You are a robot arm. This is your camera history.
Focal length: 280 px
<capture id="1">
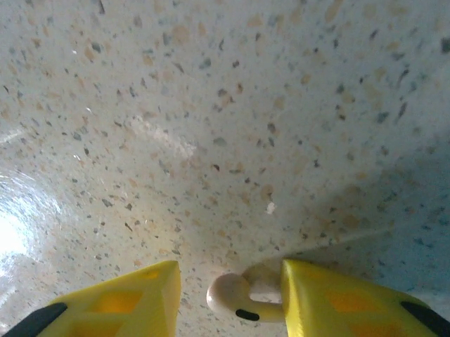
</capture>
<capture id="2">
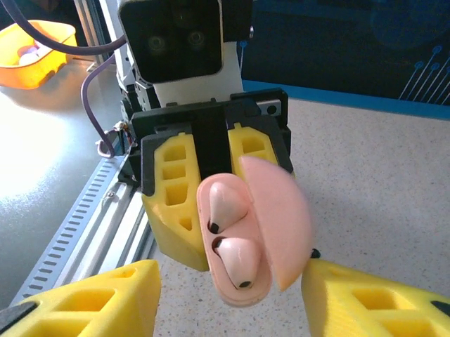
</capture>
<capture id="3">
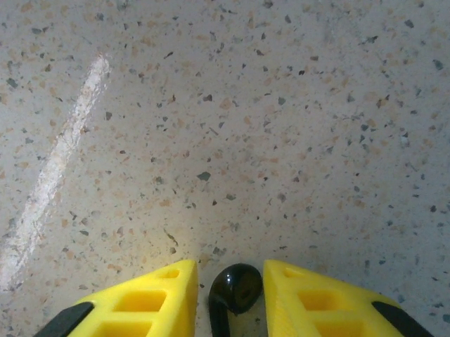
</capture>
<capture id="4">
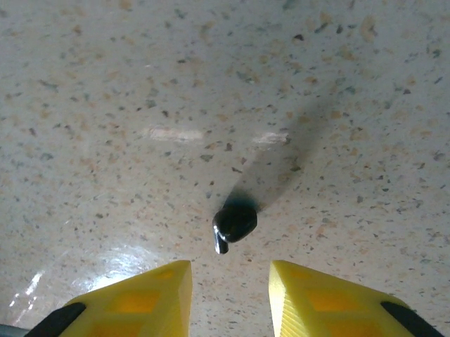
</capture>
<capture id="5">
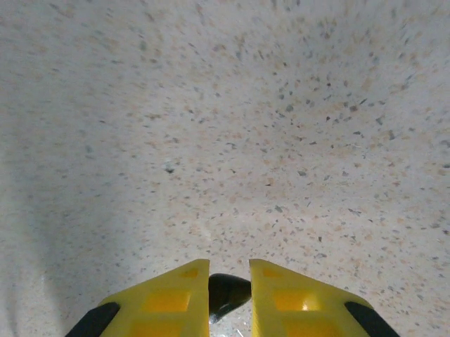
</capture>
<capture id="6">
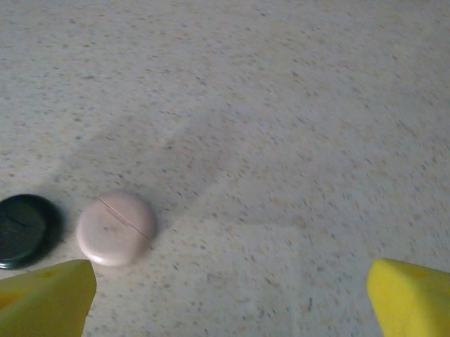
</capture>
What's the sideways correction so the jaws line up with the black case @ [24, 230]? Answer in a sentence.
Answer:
The side offset from the fingertips to the black case @ [24, 230] works out to 0.133m left.
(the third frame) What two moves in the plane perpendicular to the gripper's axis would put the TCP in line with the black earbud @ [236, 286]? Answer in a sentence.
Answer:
The sideways and vertical offset from the gripper's axis to the black earbud @ [236, 286] is 0.002m right and 0.001m down.
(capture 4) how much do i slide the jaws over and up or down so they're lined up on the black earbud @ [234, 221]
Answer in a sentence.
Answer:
For the TCP to aim directly at the black earbud @ [234, 221], the required in-plane correction is 0.002m right and 0.007m up.
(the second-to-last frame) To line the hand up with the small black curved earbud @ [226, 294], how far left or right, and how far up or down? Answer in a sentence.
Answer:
Centering the claw on the small black curved earbud @ [226, 294] means moving it 0.001m left and 0.007m down.
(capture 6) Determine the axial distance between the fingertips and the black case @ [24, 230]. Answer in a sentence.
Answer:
The axial distance from the jaws to the black case @ [24, 230] is 0.073m.
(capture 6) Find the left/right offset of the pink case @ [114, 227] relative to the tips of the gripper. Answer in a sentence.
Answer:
Taken left-right from the claw, the pink case @ [114, 227] is located 0.073m left.
